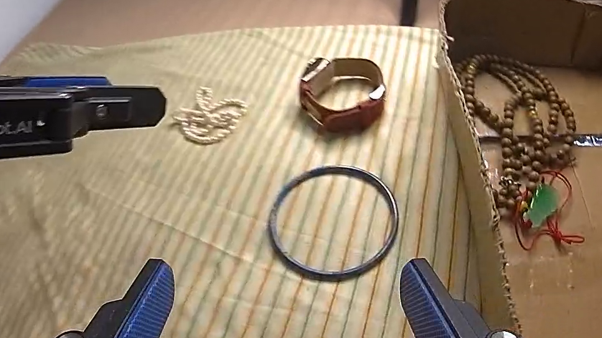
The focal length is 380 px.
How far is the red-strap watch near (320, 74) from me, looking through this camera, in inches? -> I'd say 10.0 inches.
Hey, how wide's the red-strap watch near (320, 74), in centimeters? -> Around 5.6 centimeters across.
